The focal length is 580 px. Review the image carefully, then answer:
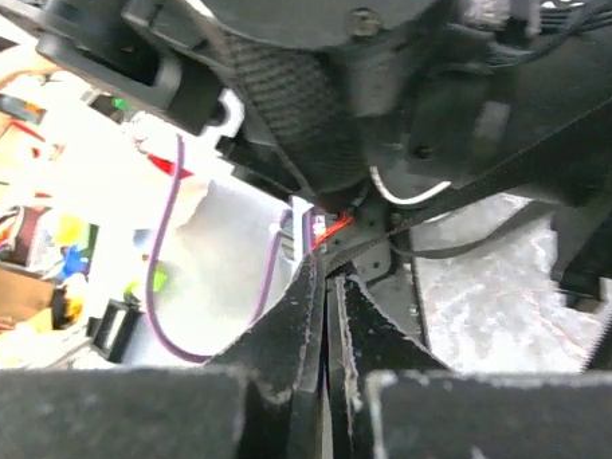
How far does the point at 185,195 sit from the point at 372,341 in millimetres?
672

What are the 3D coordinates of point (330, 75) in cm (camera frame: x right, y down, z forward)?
(0.5, -2.8, 10.5)

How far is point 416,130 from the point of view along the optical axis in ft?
0.506

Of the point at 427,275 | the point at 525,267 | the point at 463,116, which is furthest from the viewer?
the point at 427,275

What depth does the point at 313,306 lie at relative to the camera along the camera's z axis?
105mm

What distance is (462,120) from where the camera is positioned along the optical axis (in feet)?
0.491

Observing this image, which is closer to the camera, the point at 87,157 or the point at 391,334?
the point at 391,334

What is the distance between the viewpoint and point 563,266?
0.177 meters

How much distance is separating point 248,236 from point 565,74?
0.508 m

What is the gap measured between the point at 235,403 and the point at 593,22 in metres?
0.146

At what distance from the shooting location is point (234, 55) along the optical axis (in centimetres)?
10.0

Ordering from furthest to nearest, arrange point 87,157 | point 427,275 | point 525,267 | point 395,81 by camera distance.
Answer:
point 87,157, point 427,275, point 525,267, point 395,81

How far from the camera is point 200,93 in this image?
0.588ft

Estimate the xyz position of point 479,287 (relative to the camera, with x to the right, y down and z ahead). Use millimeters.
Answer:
(120, 40, 397)

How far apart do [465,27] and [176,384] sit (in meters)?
0.136

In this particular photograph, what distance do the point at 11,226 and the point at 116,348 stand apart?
1097mm

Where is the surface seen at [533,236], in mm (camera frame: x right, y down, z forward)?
(152, 5, 379)

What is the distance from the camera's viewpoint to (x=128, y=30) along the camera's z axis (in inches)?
6.49

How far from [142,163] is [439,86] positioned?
0.533 meters

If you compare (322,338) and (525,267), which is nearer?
(322,338)

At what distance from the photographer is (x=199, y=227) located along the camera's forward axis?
721mm

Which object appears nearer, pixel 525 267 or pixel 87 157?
pixel 525 267

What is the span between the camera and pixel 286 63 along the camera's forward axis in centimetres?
10.0
